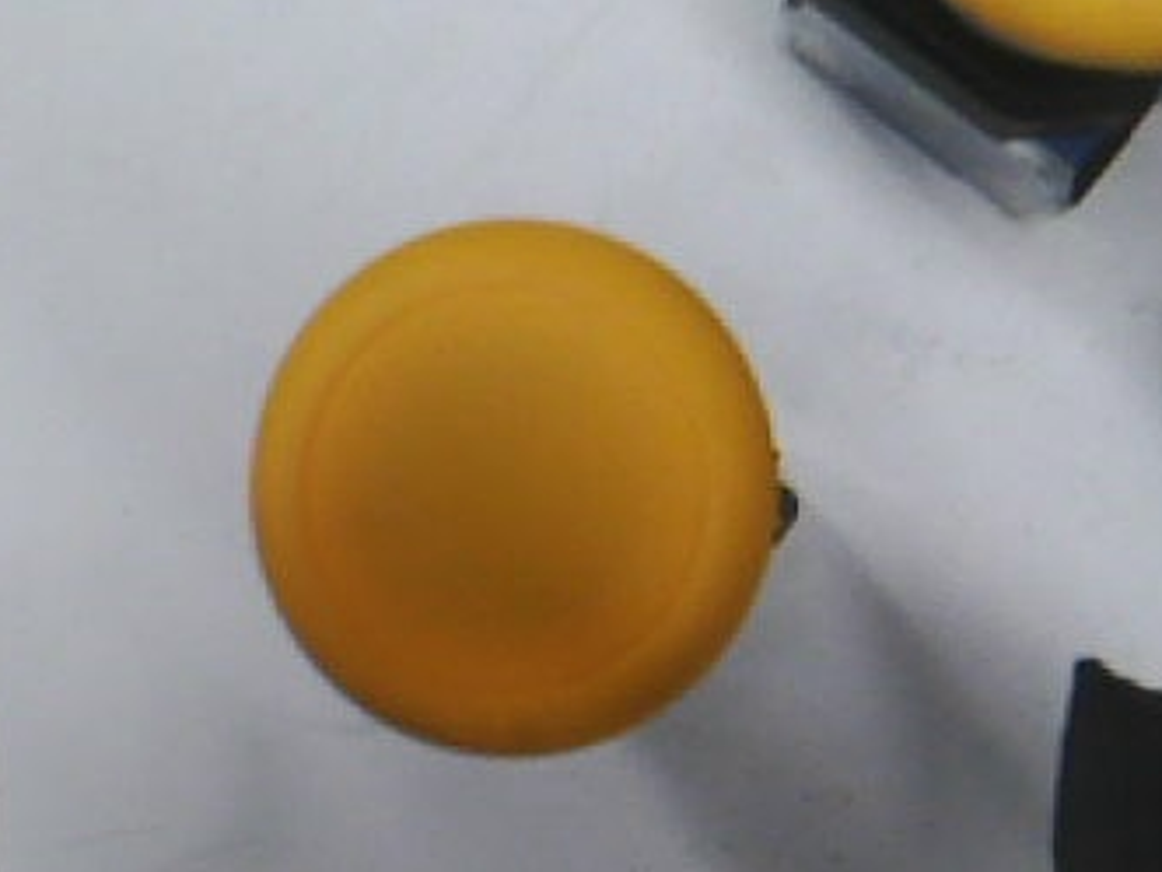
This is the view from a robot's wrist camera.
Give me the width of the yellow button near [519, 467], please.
Around 38 millimetres.

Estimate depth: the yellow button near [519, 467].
Around 122 millimetres.

